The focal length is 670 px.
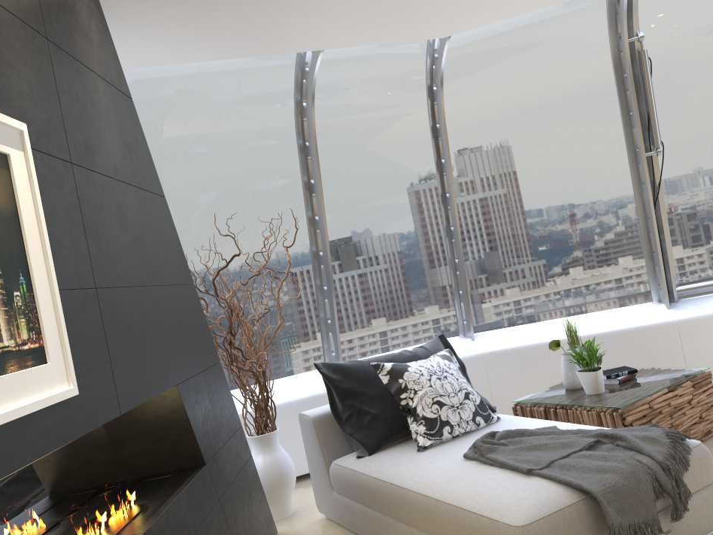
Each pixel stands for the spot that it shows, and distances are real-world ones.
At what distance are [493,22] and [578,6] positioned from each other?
112 cm

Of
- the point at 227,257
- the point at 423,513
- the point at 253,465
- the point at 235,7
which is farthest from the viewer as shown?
the point at 227,257

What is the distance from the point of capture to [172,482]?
2845mm

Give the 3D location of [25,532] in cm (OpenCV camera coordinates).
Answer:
(-110, 88, 221)

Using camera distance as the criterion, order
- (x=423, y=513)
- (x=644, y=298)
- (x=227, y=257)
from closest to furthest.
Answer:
(x=423, y=513), (x=227, y=257), (x=644, y=298)

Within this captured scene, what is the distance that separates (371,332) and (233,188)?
1.76m

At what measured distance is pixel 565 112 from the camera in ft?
17.9

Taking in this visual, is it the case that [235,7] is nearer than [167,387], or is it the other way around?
[167,387]

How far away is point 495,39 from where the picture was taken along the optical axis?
523 centimetres

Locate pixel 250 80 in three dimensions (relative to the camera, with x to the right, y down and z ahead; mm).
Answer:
(-790, -1384, 4945)

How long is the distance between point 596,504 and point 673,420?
170 centimetres

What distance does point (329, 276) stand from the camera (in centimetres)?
537

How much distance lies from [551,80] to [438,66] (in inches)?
37.9

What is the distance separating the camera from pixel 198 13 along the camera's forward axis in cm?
330

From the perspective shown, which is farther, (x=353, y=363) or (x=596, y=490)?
(x=353, y=363)

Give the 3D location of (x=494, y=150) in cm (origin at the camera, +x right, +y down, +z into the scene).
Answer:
(117, -99, 566)

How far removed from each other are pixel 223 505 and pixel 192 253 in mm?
2479

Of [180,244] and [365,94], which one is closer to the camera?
[180,244]

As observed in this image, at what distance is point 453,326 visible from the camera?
617 cm

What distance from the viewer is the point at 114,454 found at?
2.99m

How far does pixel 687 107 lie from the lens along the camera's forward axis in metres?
5.28

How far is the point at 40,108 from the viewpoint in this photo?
83.5 inches

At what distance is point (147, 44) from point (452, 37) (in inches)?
101
